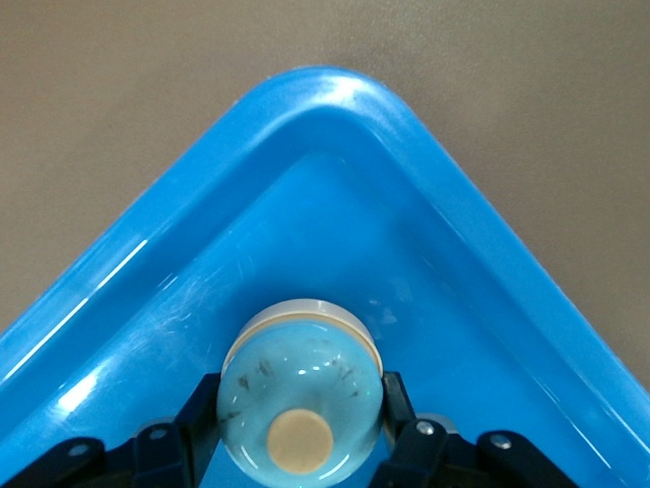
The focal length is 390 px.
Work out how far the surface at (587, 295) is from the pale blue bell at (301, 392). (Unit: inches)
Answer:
roughly 5.1 inches
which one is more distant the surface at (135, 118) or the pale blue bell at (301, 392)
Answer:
the surface at (135, 118)
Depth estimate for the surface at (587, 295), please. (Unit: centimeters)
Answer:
roughly 16.6 centimeters
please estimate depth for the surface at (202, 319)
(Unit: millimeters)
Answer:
roughly 161 millimeters
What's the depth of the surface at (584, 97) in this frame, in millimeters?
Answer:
roughly 154 millimeters
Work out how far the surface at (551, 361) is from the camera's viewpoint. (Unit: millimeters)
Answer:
roughly 146 millimeters
